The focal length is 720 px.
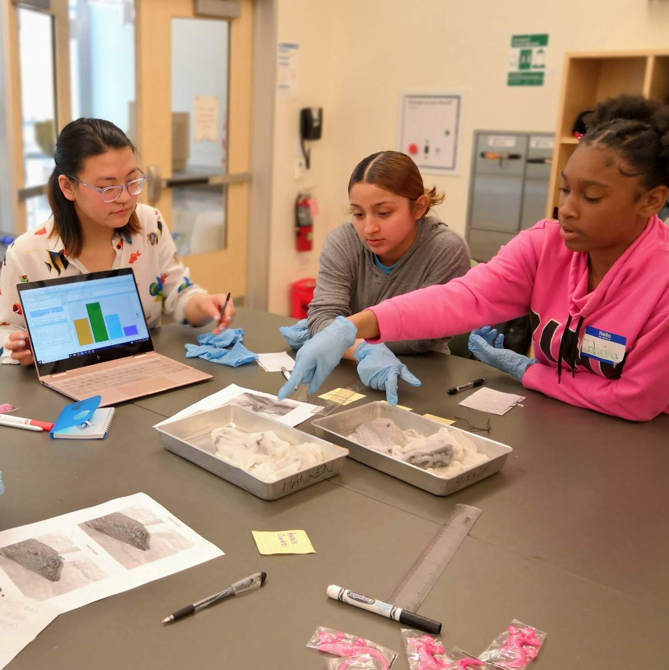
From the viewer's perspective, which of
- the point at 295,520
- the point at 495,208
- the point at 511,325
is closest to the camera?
the point at 295,520

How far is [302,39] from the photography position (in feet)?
13.5

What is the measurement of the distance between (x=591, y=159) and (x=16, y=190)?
242 cm

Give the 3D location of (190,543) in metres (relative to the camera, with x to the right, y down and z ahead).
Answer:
(-0.21, 0.31, 1.06)

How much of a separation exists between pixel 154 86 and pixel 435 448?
2.96 m

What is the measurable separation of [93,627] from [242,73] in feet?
12.1

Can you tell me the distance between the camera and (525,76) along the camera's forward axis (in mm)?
3643

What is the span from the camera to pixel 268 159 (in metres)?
4.19

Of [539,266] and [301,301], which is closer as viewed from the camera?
[539,266]

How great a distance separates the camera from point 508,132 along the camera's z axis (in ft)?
12.3

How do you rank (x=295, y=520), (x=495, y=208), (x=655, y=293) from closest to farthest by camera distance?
1. (x=295, y=520)
2. (x=655, y=293)
3. (x=495, y=208)

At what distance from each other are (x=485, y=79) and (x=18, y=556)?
3.44 metres

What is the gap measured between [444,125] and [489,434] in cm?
282

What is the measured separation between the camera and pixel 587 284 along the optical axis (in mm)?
1657

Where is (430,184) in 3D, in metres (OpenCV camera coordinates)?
(0.55, -0.86, 4.14)

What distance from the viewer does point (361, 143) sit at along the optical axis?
14.1ft

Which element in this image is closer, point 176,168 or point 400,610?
point 400,610

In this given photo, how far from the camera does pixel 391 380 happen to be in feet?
5.29

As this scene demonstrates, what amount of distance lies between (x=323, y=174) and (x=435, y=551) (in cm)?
367

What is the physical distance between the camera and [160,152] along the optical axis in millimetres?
3738

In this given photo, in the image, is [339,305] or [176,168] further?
[176,168]

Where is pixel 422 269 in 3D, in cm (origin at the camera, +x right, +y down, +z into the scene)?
(25, -19, 207)

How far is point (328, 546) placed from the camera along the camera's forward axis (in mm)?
1077
